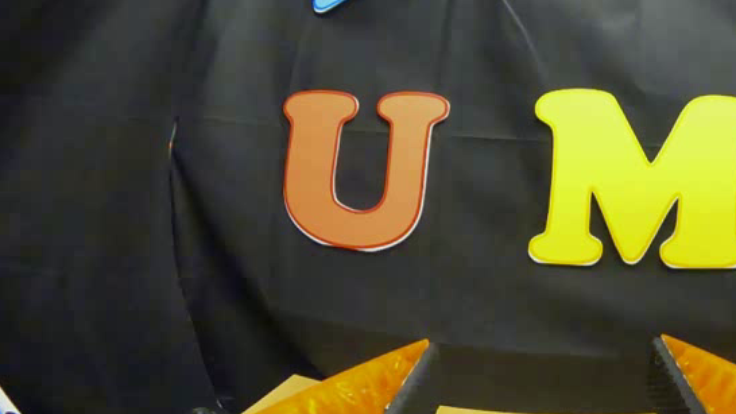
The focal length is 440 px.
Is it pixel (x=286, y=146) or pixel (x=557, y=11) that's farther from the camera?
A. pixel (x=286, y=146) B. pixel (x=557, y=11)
A
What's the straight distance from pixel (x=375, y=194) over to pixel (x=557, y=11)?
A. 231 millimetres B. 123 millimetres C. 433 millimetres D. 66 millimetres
C
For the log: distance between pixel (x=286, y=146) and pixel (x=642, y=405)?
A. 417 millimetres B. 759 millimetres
B
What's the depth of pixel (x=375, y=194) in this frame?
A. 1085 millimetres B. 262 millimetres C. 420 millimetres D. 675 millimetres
D
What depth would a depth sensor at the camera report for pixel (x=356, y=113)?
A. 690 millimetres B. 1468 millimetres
A
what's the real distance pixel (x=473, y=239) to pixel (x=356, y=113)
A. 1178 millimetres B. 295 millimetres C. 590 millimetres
B
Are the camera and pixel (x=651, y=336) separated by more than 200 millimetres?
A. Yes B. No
A
